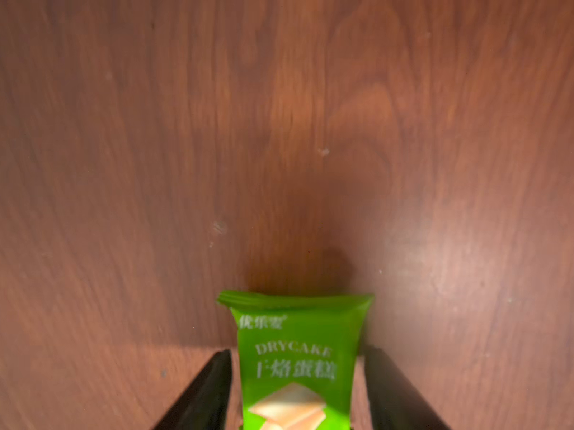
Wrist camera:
the spot at pixel [108, 415] compared to the spot at pixel [451, 166], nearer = spot at pixel [451, 166]
lens-to-spot at pixel [429, 248] distance (centimetres) = 8.3
distance from camera to the spot at pixel [349, 201] (centimetres) = 8.4
the spot at pixel [429, 248] distance from the spot at pixel [536, 381] (centimetres) = 7.7
the spot at pixel [536, 381] z-depth (centimetres) = 9.3
the spot at pixel [155, 50] z-depth (centimetres) = 7.9
estimated 3D distance, the spot at pixel [155, 50] to the spot at pixel [349, 201] (centimetres) = 7.7
